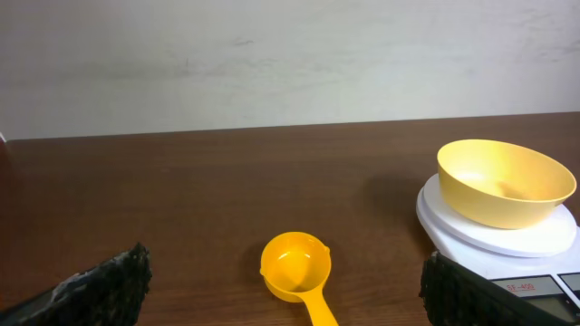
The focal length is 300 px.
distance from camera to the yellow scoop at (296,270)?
29.6 cm from the camera.
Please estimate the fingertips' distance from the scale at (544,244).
That's about 30.5 cm.
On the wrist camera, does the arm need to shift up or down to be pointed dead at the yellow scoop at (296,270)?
The answer is down.
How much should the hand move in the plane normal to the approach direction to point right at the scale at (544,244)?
You'd move 24.1 cm to the right and 11.8 cm down.
